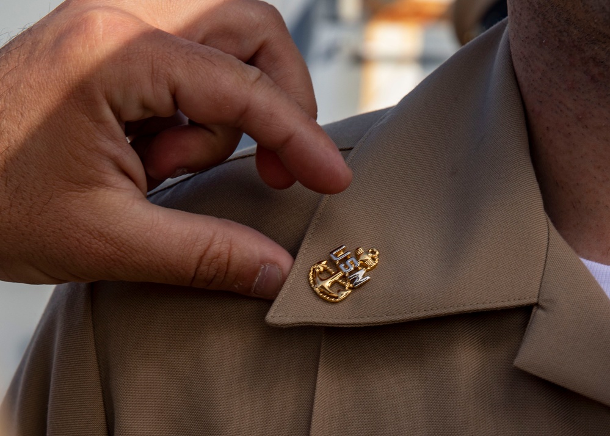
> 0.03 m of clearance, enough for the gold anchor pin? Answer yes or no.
Yes
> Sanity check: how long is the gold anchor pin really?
It's 0.025 m long.
